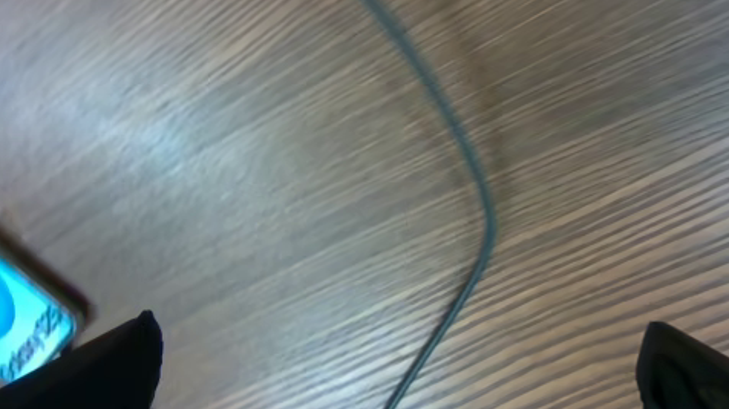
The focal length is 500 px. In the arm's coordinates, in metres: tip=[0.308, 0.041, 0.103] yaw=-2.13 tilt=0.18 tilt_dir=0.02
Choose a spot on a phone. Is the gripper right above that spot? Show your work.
Phone: pixel (8, 311)
Where the gripper would land: (429, 170)
Offset right in the image ≈ -0.205 m
Offset up in the image ≈ -0.079 m
Image right, in the arm's axes = (cos(yaw), sin(yaw)) = (cos(-2.13), sin(-2.13)) = (-0.531, -0.848)
Image up, in the arm's axes = (-sin(yaw), cos(yaw)) = (0.848, -0.531)
Move = offset right × image right + offset up × image up = -0.205 × (-0.531, -0.848) + (-0.079) × (0.848, -0.531) = (0.042, 0.216) m
New position = tip + move = (0.308, 0.041) + (0.042, 0.216) = (0.350, 0.257) m
Length of the move = √(0.042² + 0.216²) = 0.220 m
Lined up (within 0.02 m)? 0.220 ≥ 0.02, so no
